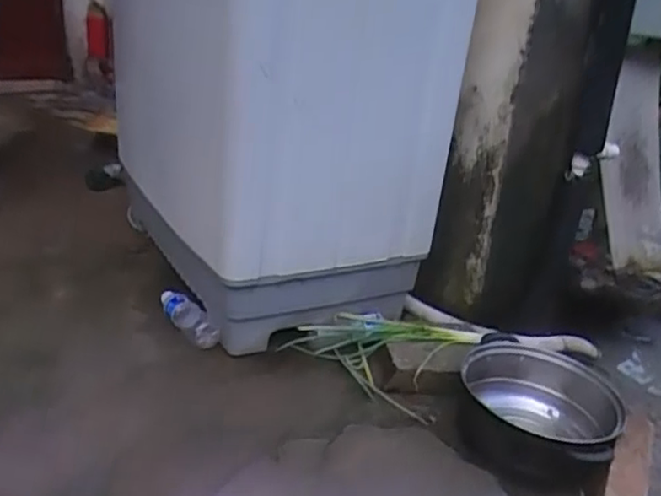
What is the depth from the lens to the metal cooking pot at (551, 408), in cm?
125.8
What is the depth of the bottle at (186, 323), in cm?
146.0
